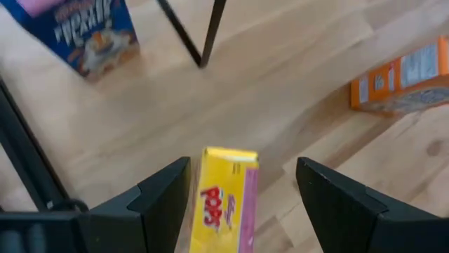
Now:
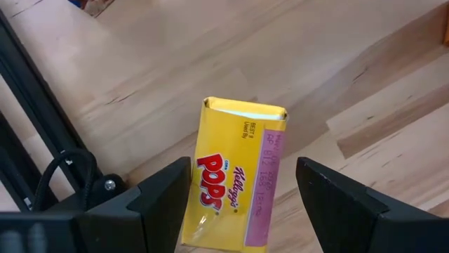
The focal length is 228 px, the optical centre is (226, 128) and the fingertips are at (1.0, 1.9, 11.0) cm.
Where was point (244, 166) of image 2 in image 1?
[234, 193]
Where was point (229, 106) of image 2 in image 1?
[221, 152]
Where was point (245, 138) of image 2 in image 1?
[234, 174]
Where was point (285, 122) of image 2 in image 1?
[258, 163]
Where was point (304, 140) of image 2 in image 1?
[268, 181]
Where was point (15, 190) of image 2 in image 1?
out of view
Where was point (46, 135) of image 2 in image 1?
[33, 187]
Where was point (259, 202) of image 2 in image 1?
[246, 220]
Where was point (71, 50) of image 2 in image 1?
[66, 112]
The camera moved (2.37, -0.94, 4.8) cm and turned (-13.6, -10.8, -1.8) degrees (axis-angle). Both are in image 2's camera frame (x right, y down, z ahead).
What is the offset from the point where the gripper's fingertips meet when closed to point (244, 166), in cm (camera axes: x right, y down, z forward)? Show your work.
Same point in image 1: (234, 193)
Lens distortion: small
Without the rotation = (234, 193) rotated by (13.6, 10.8, 1.8) degrees = (276, 139)
Shift in x = 276 - 244 = 32 px
Pixels from centre = 276 - 226 = 50 px
Depth = (focal length * move right - pixels from centre * move ahead) / shift = (228 * 2.37 - 50 * 4.8) / 32 = (540.36 - 240) / 32 = 300.36 / 32 = 9.4 cm
Right of the camera = (x - centre x) * depth / focal length = (244 - 226) * 9.4 / 228 = 0.7 cm
Down from the camera = (y - centre y) * depth / focal length = (166 - 128) * 9.4 / 228 = 1.6 cm
From the fingertips = (right, down, depth) - fingertips = (0.7, 1.6, 9.4) - (1.0, 1.9, 11.0) = (-0.3, -0.3, -1.6) cm
Would the fingertips close on that exact spot? yes
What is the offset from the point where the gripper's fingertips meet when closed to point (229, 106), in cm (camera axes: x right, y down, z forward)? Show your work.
Same point in image 1: (221, 152)
Lens distortion: small
Without the rotation = (221, 152) rotated by (13.6, 10.8, 1.8) degrees = (265, 98)
Shift in x = 265 - 229 = 36 px
Pixels from centre = 265 - 226 = 39 px
Depth = (focal length * move right - pixels from centre * move ahead) / shift = (228 * 2.37 - 39 * 4.8) / 36 = (540.36 - 187.2) / 36 = 353.16 / 36 = 9.8 cm
Right of the camera = (x - centre x) * depth / focal length = (229 - 226) * 9.8 / 228 = 0.1 cm
Down from the camera = (y - centre y) * depth / focal length = (106 - 128) * 9.8 / 228 = -0.9 cm
From the fingertips = (right, down, depth) - fingertips = (0.1, -0.9, 9.8) - (1.0, 1.9, 11.0) = (-0.9, -2.8, -1.2) cm
Would the fingertips close on that exact spot? no
